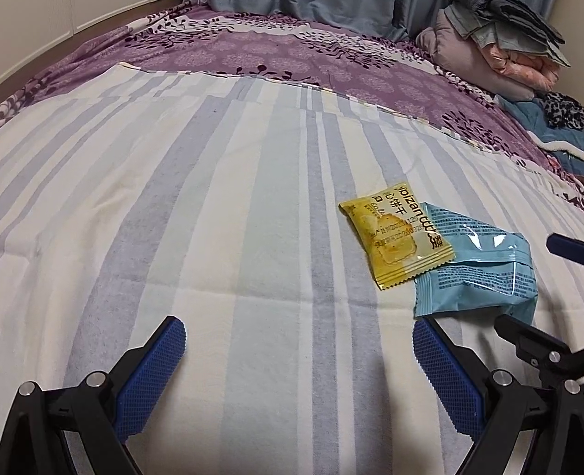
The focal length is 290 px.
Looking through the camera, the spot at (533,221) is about 0.262 meters away.
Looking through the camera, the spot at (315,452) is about 0.099 meters away.
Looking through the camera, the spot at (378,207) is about 0.183 meters away.
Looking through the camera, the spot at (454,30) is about 0.868 meters away.
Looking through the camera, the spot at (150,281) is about 0.139 meters away.
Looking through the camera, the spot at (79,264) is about 0.132 meters away.
